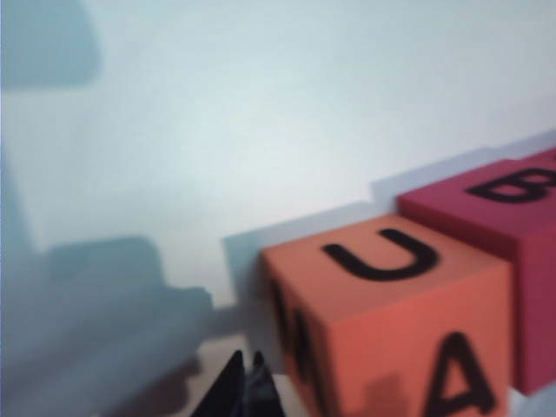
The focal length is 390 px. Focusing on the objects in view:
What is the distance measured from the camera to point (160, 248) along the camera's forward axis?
0.119 metres

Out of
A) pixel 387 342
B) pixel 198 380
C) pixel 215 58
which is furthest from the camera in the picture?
pixel 198 380

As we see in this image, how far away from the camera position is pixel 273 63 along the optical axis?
118 millimetres

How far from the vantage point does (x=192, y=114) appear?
113 mm

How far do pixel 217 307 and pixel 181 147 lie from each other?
0.175 feet

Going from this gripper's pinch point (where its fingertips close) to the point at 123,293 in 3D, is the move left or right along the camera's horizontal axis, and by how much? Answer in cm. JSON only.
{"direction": "left", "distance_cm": 3.9}

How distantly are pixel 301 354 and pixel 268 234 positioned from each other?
0.039 m

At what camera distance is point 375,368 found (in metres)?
0.092

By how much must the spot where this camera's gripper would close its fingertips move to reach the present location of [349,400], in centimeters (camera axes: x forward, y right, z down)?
(-0.4, 2.4, 0.6)

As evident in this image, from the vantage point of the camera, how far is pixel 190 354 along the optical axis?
5.17 inches

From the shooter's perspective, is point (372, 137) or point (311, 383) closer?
point (311, 383)

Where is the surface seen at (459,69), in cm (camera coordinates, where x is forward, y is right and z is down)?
(14.0, 6.1, -4.9)

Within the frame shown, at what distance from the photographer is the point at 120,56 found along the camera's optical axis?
0.104 meters

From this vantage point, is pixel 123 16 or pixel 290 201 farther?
pixel 290 201

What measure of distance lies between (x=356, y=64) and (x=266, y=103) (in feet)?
0.107

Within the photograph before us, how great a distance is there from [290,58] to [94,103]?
0.186ft

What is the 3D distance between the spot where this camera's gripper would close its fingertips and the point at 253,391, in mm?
14

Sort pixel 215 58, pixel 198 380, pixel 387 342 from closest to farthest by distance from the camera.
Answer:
pixel 387 342, pixel 215 58, pixel 198 380

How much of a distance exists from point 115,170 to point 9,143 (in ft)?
0.083

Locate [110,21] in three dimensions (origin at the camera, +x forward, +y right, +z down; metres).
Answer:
(0.101, -0.045, -0.048)

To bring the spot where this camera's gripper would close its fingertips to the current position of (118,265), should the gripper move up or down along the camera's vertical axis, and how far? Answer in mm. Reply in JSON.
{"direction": "up", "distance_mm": 21}

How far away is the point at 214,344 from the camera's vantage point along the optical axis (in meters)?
0.133

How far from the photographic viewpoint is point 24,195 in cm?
10.4

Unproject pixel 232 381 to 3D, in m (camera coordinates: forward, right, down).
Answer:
(0.083, -0.011, 0.036)

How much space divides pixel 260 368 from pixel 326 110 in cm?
8.0

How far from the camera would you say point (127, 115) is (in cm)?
10.8

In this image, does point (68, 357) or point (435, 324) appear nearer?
point (435, 324)
